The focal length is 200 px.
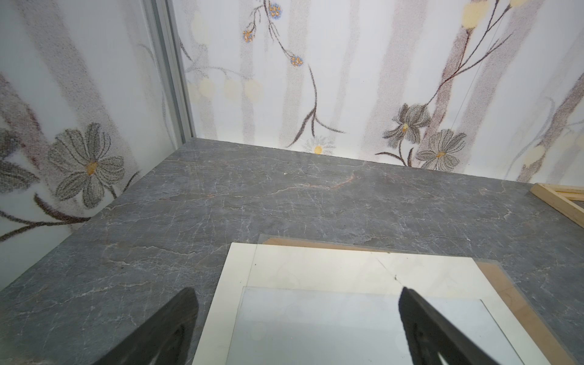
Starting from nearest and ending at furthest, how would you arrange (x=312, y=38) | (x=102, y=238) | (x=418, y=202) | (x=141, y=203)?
(x=102, y=238) → (x=141, y=203) → (x=418, y=202) → (x=312, y=38)

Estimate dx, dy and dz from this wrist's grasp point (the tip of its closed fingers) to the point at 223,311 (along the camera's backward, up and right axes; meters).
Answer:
(-0.092, -0.062, -0.069)

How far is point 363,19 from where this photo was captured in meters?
0.369

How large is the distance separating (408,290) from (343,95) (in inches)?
16.13

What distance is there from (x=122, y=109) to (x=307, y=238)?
355 mm

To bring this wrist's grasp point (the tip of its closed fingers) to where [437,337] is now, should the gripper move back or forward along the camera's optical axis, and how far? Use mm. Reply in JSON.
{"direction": "back", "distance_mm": 29}

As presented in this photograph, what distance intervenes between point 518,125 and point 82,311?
2.444 ft

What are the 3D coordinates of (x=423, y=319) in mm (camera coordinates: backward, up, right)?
(-72, -46, 44)

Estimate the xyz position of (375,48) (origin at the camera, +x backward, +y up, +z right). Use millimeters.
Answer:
(-390, 236, 146)

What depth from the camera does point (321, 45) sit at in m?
0.392

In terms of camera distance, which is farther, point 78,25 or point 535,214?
point 535,214

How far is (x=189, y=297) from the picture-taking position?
0.095 meters

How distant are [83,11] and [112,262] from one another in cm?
29.9

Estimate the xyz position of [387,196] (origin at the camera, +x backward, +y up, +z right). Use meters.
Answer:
(-0.360, -0.027, 0.157)

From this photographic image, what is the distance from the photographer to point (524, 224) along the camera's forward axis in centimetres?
33.7

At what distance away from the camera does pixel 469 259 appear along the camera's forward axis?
263 mm

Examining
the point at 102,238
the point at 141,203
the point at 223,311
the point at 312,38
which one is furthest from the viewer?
the point at 312,38

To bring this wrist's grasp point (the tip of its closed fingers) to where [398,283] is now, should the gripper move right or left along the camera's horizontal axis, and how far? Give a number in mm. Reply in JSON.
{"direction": "right", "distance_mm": 111}

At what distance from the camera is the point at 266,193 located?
0.333 m

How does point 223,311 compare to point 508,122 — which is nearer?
point 223,311

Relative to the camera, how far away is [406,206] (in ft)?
1.124

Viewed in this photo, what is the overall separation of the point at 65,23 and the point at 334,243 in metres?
0.415

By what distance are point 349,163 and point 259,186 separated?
0.672 feet

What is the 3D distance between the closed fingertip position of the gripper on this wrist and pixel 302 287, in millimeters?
130

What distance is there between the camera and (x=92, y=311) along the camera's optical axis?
0.180 meters

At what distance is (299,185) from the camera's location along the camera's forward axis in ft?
1.184

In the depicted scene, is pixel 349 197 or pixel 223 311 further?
pixel 349 197
